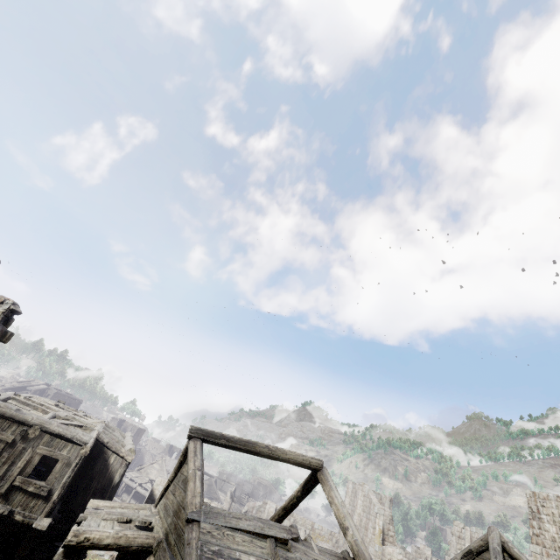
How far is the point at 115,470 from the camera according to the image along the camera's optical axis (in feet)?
48.8

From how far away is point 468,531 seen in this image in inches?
1133

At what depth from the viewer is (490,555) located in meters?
11.4

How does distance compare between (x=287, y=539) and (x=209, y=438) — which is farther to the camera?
(x=209, y=438)

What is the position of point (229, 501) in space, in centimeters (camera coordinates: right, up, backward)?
(-649, -2859, -3609)

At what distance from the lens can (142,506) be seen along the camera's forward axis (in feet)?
37.8

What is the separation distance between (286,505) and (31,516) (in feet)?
33.8

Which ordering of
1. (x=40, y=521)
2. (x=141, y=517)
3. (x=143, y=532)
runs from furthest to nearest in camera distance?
(x=40, y=521)
(x=141, y=517)
(x=143, y=532)

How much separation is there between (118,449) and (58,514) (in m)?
3.26

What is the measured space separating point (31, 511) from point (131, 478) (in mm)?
38849

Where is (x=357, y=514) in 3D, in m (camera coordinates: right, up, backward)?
(9.07, -27.43, -32.81)

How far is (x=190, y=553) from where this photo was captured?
18.5ft

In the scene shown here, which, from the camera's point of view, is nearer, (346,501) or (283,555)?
(283,555)

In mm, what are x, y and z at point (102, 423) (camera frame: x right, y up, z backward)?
(-12399, -10011, -19594)

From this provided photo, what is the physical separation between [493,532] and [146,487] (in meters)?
44.5

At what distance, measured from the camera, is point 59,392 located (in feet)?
165

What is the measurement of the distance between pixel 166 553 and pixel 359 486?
37558 mm

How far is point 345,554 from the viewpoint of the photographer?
7.72 metres

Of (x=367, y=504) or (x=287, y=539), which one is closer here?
(x=287, y=539)

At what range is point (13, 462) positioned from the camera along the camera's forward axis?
11.7 metres

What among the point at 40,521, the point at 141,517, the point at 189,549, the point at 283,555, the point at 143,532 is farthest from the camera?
the point at 40,521

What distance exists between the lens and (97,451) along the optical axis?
1484 cm

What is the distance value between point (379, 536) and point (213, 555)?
31.8 meters
